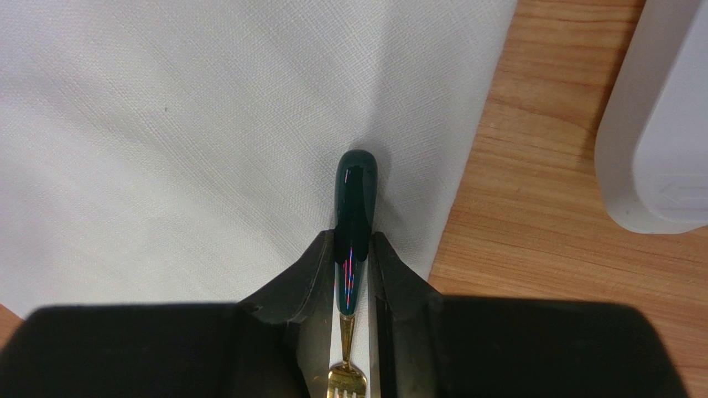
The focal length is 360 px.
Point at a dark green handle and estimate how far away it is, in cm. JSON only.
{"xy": [357, 170], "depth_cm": 12.9}
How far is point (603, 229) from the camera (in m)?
0.139
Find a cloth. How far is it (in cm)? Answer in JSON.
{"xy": [188, 106], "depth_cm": 13.4}
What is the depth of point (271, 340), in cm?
4.7
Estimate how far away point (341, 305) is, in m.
0.161
